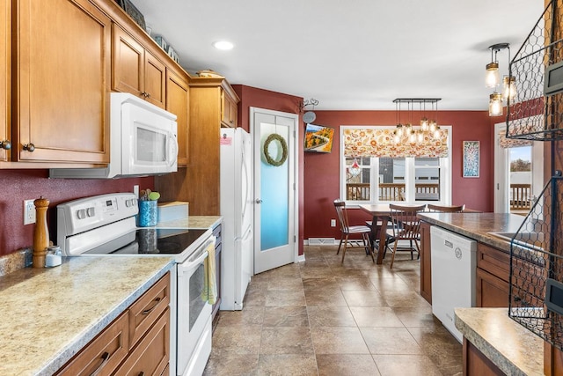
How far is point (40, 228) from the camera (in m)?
1.55
